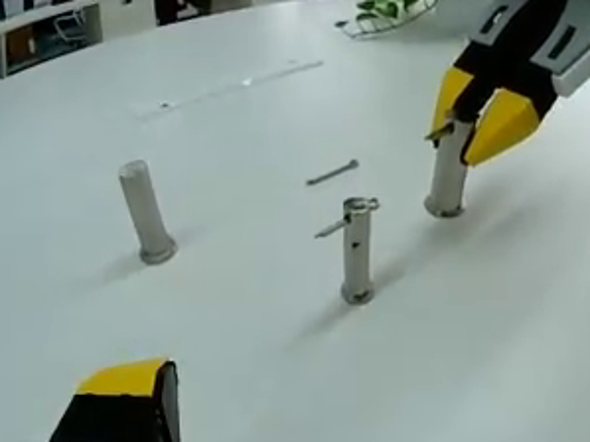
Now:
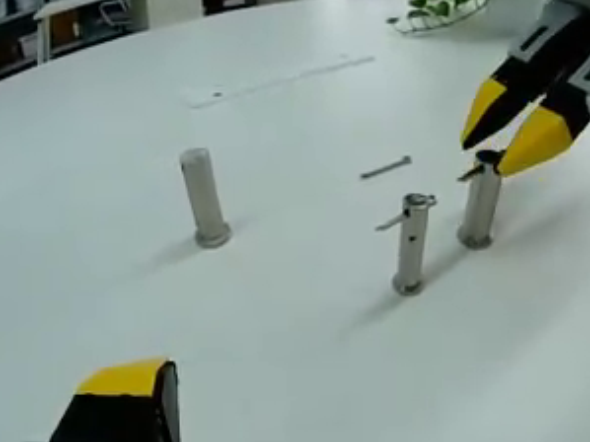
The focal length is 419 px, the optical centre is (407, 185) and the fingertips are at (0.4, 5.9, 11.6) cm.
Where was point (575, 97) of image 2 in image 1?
[539, 77]
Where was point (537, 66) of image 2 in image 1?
[500, 48]
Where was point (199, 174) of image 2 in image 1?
[139, 188]
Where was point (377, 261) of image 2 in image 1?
[325, 269]
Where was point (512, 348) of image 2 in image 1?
[474, 352]
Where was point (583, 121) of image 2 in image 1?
[549, 101]
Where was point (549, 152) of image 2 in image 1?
[515, 137]
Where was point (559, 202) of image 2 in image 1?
[519, 197]
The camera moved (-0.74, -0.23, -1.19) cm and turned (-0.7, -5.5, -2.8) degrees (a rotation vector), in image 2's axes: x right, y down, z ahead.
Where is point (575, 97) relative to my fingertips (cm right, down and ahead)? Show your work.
Same point in image 1: (539, 77)
Lens distortion: too large to triangulate
Depth by eye ≈ 22.8 cm
Right of the camera ≈ 9.9 cm
Down from the camera ≈ -5.2 cm
From the fingertips = (right, down, depth) − fingertips = (9.9, -5.2, 22.8) − (0.4, 5.9, 11.6) = (9.5, -11.1, 11.2) cm
Between the fingers? no
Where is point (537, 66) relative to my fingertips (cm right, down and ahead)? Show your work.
Same point in image 1: (500, 48)
Lens distortion: too large to triangulate
Depth by eye ≈ 25.6 cm
Right of the camera ≈ 8.5 cm
Down from the camera ≈ -7.8 cm
From the fingertips = (right, down, depth) − fingertips = (8.5, -7.8, 25.6) − (0.4, 5.9, 11.6) = (8.1, -13.7, 14.0) cm
Between the fingers? no
